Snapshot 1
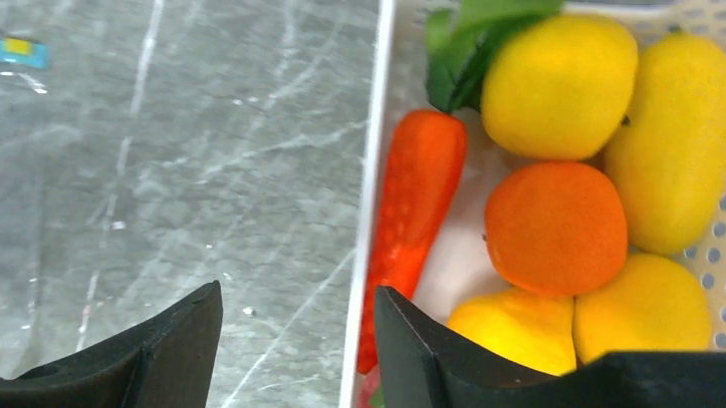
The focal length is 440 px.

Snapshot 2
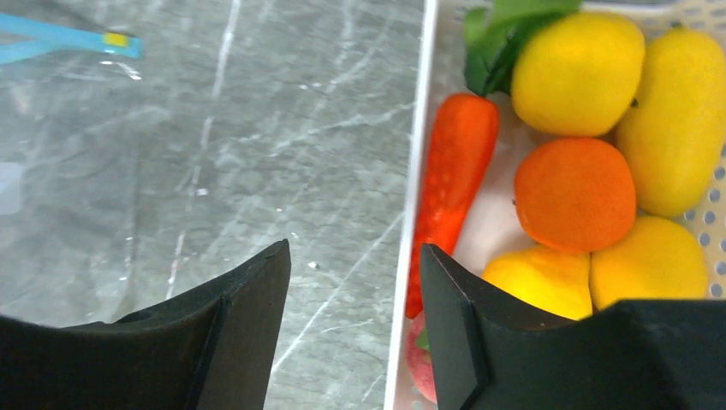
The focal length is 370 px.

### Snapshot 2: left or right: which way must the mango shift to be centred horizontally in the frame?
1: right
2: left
2

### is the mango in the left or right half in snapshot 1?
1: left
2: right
2

